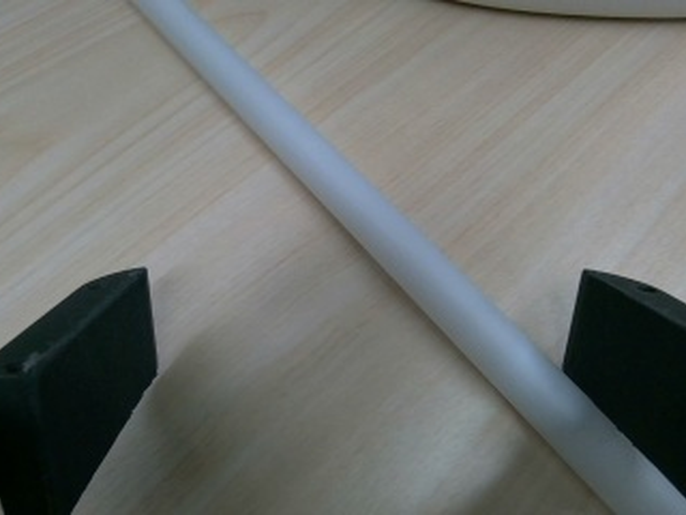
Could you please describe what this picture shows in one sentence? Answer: A long white rod lies diagonally across a light wood-grain surface, with the two black fingers of a gripper visible at the left and right edges and part of a pale object at the top right.
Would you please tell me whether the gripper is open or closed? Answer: Open
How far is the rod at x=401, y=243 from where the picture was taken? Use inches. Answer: About 4.3 inches.
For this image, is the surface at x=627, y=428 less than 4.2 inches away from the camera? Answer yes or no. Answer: Yes.
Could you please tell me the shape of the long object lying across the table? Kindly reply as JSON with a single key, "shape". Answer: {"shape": "cylindrical"}
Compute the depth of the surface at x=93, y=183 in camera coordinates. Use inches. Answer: About 4.7 inches.
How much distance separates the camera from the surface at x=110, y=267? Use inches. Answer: About 4.3 inches.
